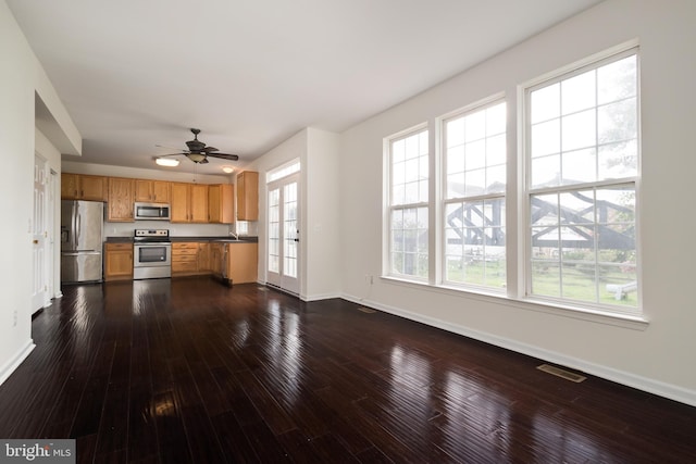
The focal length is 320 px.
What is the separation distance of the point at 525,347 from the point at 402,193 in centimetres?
230

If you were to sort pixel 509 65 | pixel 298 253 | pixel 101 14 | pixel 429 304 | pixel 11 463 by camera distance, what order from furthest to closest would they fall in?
pixel 298 253
pixel 429 304
pixel 509 65
pixel 101 14
pixel 11 463

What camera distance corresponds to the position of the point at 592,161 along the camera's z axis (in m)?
2.55

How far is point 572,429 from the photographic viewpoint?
69.2 inches

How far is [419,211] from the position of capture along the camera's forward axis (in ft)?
13.4

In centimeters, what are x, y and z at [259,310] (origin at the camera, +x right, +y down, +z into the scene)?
(-125, 110, 448)

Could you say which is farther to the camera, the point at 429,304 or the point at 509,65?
the point at 429,304

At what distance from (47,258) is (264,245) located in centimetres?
338

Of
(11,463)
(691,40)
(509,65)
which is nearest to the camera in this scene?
(11,463)

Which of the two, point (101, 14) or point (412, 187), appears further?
point (412, 187)

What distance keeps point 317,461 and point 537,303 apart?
2.23 meters

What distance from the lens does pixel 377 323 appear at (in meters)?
3.86

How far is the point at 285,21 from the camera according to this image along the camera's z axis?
8.40 feet

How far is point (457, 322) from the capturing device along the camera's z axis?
11.2 ft

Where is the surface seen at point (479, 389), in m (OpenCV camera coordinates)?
(0.91, 1.09, 2.20)

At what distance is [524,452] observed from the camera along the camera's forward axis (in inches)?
61.8

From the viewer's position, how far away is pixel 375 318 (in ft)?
13.3

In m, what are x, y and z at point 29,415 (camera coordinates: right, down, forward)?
(-1.85, 1.07, 1.85)

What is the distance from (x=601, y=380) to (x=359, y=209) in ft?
11.2

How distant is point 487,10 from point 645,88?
125cm

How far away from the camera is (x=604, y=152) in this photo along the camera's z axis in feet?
8.16

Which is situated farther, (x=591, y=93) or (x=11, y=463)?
(x=591, y=93)

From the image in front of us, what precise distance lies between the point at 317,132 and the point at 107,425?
441 cm
